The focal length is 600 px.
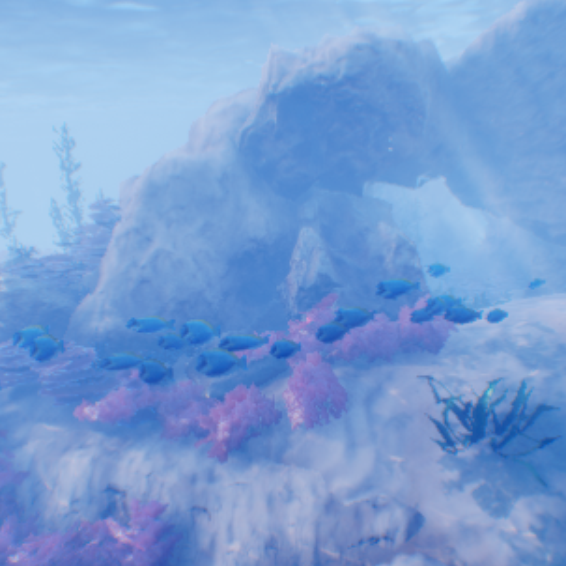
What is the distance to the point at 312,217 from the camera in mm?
15729

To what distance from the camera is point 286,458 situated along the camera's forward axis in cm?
990

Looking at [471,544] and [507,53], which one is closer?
[471,544]

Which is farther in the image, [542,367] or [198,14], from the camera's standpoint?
[198,14]

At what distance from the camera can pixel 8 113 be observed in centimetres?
5759

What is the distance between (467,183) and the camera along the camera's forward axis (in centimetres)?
2142

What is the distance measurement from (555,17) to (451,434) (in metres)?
12.7

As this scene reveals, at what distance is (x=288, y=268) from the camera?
15.8 metres

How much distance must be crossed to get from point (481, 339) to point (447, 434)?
3474 mm

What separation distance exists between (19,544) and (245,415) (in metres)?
4.32

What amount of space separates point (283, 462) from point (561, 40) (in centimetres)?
1390

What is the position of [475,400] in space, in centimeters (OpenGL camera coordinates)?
(283, -176, -875)

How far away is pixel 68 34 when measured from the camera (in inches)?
1151

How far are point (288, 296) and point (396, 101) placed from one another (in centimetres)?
596

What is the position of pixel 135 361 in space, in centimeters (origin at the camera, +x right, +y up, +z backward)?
(-241, -131, -967)

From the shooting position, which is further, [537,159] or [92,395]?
[537,159]

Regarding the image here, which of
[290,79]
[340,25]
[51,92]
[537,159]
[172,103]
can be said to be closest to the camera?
[290,79]

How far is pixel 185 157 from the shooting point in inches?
627

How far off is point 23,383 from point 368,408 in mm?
7352

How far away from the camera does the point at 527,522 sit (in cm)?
795

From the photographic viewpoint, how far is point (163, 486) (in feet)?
32.5

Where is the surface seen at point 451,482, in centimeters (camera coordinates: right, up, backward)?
(251, -301, -878)

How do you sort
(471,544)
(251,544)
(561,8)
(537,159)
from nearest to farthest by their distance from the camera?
(471,544)
(251,544)
(561,8)
(537,159)
